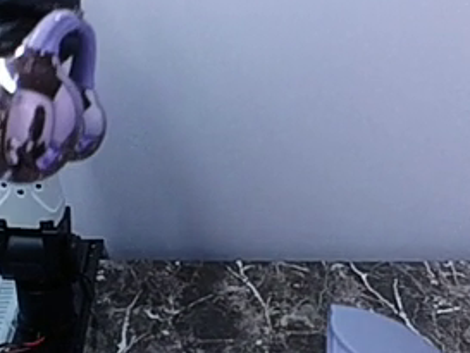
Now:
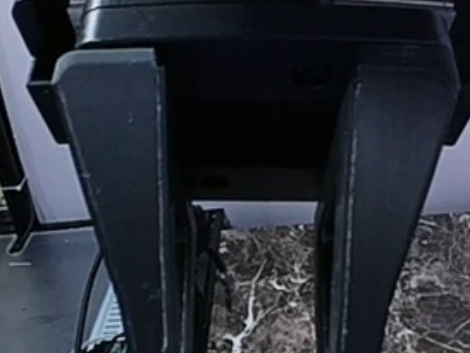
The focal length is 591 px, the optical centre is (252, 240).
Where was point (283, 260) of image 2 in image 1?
[158, 292]
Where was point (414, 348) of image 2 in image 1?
out of view
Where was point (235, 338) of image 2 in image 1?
out of view
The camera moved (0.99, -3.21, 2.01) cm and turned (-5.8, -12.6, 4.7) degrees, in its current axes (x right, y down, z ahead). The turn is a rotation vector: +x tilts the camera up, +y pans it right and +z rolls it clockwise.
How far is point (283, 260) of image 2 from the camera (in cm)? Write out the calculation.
In image 1: (158, 292)
Lens distortion: small
With the camera's turn undone = (158, 292) rotated by (5.8, 12.6, -4.7) degrees = (291, 234)
Shift in y = 234 - 260 = -26 px
Pixels from centre = 234 - 240 = -6 px
Depth = (focal length * move down - pixels from centre * move ahead) / shift = (591 * (-3.21) - (-6) * 2.01) / (-26) = (-1897.11 - (-12.06)) / (-26) = -1885.05 / (-26) = 72.5 cm
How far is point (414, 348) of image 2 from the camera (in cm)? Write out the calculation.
In image 1: out of view, so can't triangulate
Depth by eye ~ 56.7 cm
